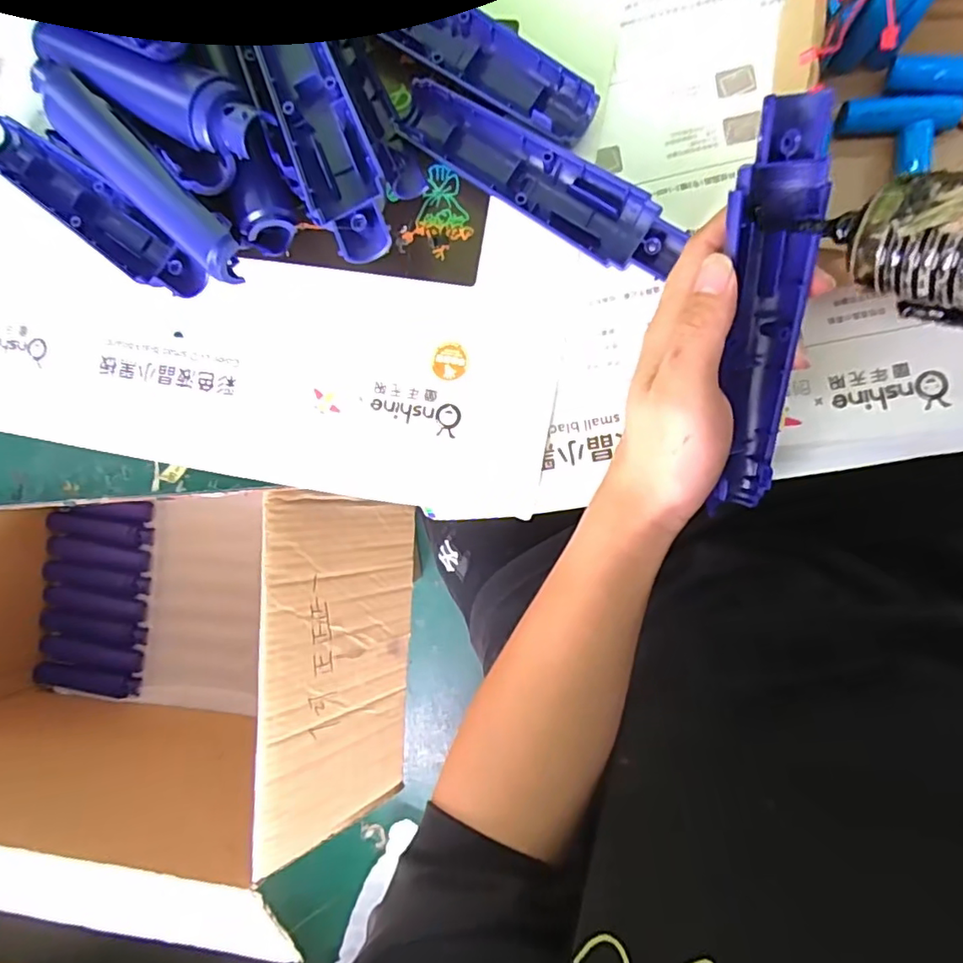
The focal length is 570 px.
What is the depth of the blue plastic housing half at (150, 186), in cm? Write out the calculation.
Edges: (33, 69), (242, 280)
Real size ≈ 16.1 cm
Apparent size = √((242 − 33)² + (280 − 69)²) = 297 px
Distance = focal length × real size / apparent size = 570 × 16.1 / 297 = 30.9 cm
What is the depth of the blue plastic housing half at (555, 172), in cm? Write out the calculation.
Edges: (409, 109), (678, 256)
Real size ≈ 16.4 cm
Apparent size = √((678 − 409)² + (256 − 109)²) = 307 px
Distance = focal length × real size / apparent size = 570 × 16.4 / 307 = 30.4 cm
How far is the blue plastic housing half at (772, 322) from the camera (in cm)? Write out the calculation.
Edges: (785, 95), (758, 501)
Real size ≈ 17.4 cm
Apparent size = √((785 − 758)² + (501 − 95)²) = 407 px
Distance = focal length × real size / apparent size = 570 × 17.4 / 407 = 24.4 cm
